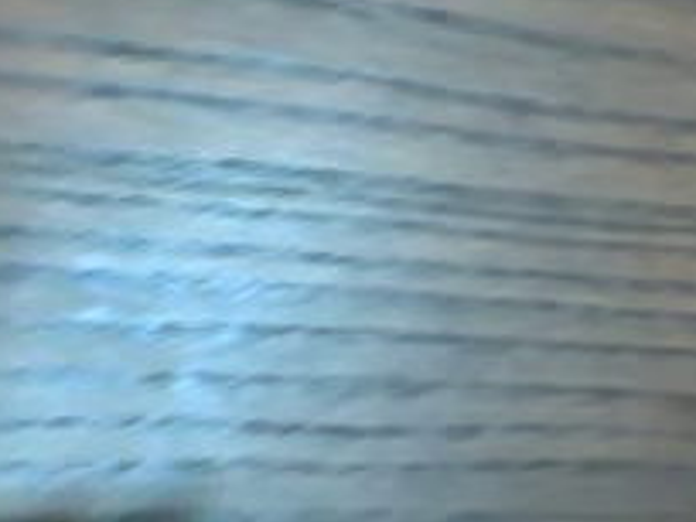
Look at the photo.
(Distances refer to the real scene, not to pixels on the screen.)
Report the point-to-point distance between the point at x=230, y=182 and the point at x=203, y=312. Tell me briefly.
I'd say 14 millimetres.
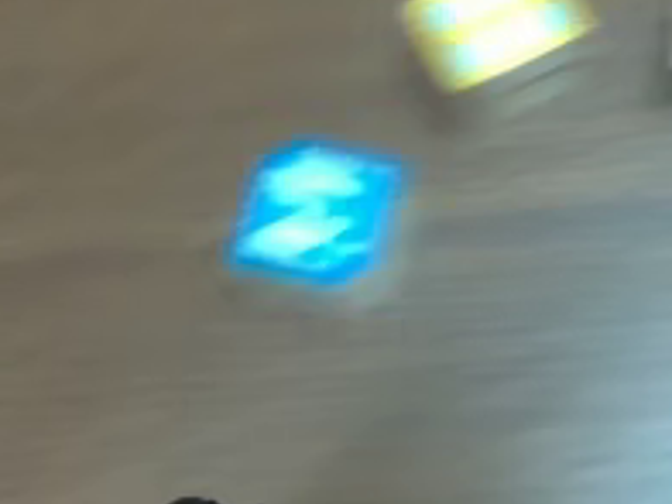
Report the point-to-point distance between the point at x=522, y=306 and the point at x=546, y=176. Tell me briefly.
I'd say 36 millimetres.
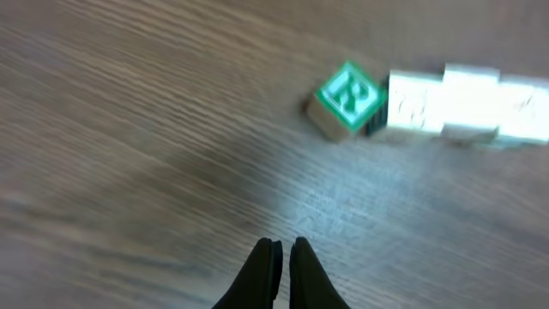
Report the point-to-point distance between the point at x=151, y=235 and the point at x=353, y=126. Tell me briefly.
I'd say 131 millimetres.
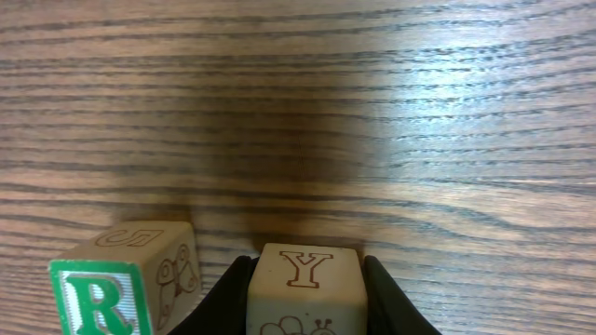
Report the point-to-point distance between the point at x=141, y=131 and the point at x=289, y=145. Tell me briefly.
I'd say 53 millimetres.
